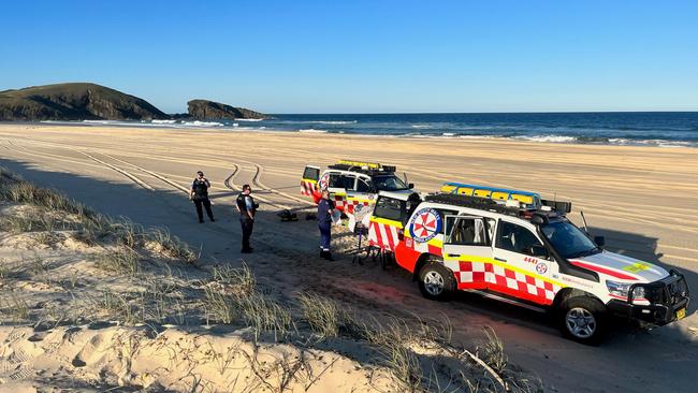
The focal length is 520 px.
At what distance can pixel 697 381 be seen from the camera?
21.8 ft

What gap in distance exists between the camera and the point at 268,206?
1811 cm

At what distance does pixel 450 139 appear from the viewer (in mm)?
57406

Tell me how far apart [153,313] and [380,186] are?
9.82 m

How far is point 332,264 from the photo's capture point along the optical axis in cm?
1157

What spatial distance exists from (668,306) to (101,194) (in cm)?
1853

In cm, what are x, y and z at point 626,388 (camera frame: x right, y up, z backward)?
(332, -230, -627)

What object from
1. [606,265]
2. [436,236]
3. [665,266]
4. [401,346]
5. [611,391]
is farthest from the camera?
[665,266]

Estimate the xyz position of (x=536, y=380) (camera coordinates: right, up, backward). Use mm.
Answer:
(2056, -2020, -5738)

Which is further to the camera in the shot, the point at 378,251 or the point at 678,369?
the point at 378,251

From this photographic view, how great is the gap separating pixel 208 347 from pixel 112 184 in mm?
20058

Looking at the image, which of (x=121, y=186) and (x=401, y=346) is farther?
(x=121, y=186)

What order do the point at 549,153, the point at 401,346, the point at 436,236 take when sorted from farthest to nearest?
the point at 549,153 > the point at 436,236 > the point at 401,346

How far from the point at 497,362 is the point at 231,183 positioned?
19.6 m

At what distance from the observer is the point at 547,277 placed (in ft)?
26.6

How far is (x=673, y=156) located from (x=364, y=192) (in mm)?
30181

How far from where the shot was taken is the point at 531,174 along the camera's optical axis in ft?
87.7

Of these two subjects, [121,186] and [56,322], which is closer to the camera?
[56,322]

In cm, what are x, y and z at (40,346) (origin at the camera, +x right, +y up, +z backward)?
(-298, -145, -505)

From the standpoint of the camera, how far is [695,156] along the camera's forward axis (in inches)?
1417

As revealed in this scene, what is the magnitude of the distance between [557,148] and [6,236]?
41.3m

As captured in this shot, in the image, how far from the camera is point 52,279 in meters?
7.38

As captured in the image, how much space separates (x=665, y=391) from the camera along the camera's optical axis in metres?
6.28
